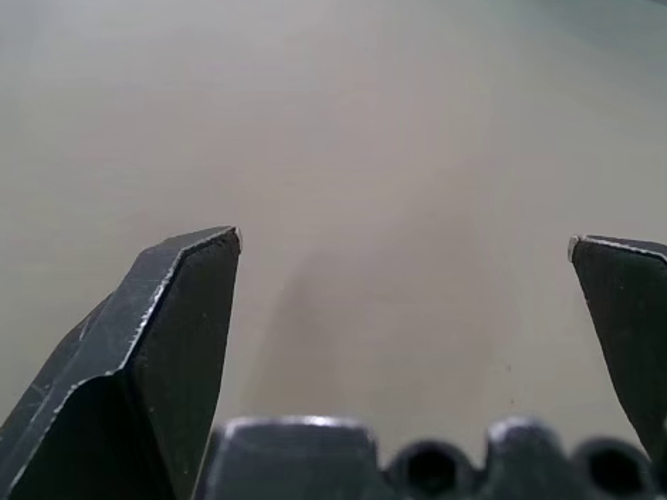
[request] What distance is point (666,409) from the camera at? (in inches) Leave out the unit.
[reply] 3
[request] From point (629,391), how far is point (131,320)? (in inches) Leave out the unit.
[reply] 3
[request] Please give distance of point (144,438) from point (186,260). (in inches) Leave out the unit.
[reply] 1
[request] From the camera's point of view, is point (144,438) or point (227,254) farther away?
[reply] point (227,254)
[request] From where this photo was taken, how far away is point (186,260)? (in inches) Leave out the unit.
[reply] 3
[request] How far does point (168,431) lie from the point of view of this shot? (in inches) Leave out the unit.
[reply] 3
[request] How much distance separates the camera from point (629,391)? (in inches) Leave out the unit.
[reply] 3
